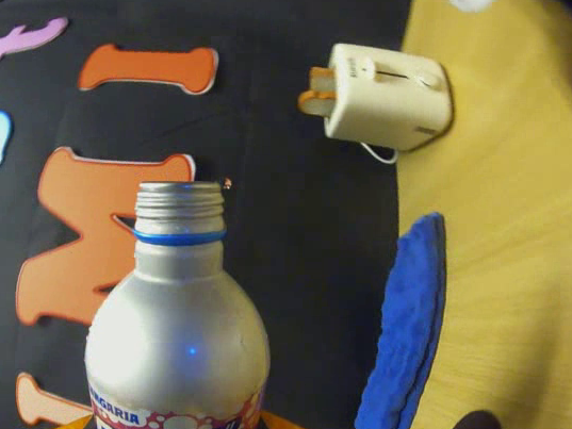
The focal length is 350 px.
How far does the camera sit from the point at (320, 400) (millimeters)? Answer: Approximately 484 millimeters.
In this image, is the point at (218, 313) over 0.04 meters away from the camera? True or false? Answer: True
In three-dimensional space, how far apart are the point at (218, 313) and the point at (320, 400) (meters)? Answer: Straight line: 0.507 meters.
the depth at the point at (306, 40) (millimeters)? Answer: Depth: 556 millimeters.
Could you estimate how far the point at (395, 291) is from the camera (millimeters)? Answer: Somewhere near 506 millimeters.
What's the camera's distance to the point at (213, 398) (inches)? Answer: 3.1 inches from the camera.
